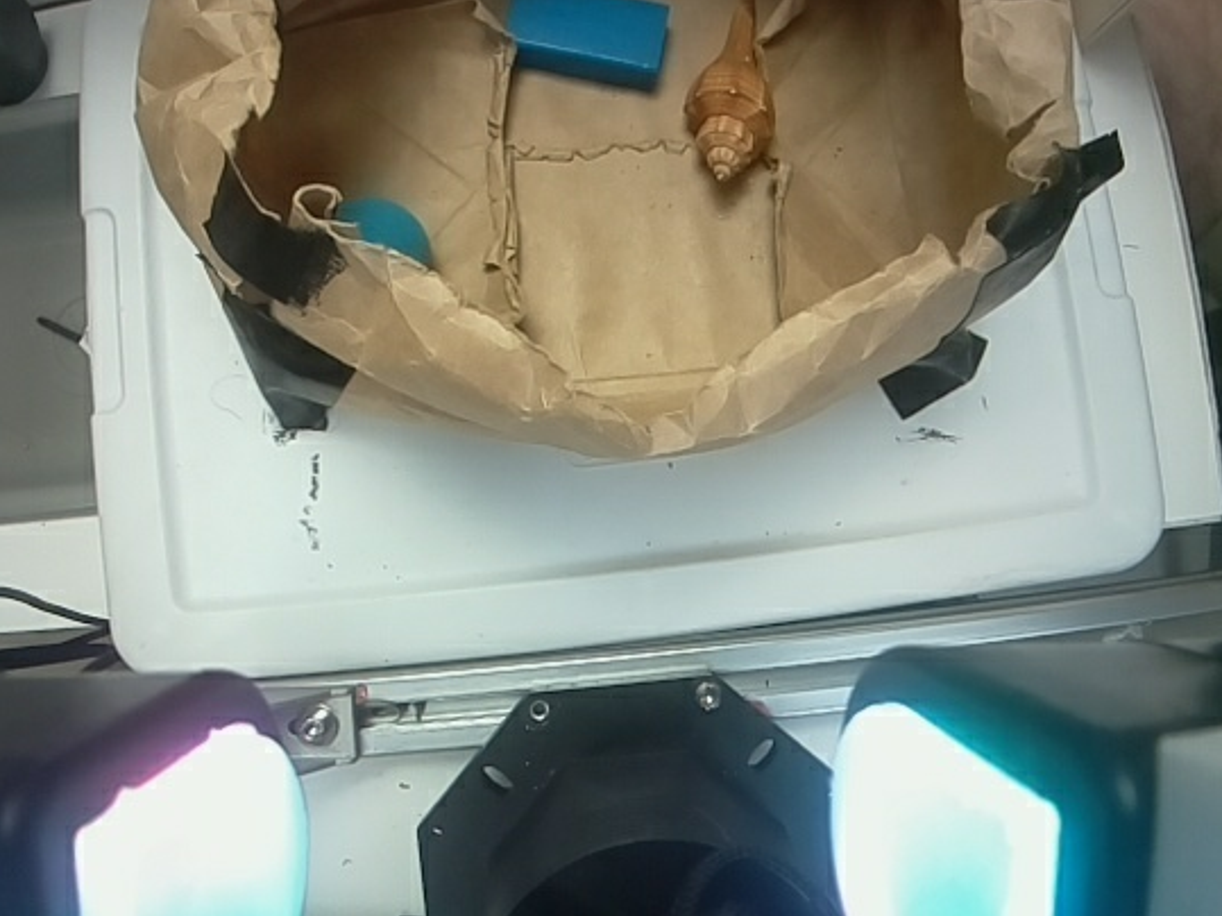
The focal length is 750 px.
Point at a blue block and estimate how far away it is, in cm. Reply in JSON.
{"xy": [588, 30], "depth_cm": 28.9}
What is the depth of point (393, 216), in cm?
28.5
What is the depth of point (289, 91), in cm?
29.8
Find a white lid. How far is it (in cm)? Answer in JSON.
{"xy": [597, 511], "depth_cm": 29.1}
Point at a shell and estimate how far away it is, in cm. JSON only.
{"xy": [731, 100], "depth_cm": 27.4}
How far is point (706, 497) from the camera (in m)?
0.290
